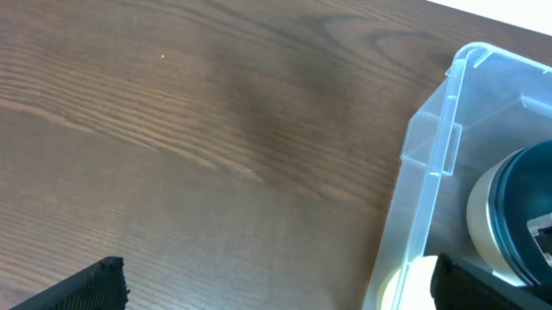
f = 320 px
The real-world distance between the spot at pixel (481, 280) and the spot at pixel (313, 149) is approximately 34.5 centimetres.
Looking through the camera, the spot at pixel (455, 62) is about 30.8 centimetres away.
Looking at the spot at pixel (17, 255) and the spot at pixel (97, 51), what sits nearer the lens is the spot at pixel (17, 255).
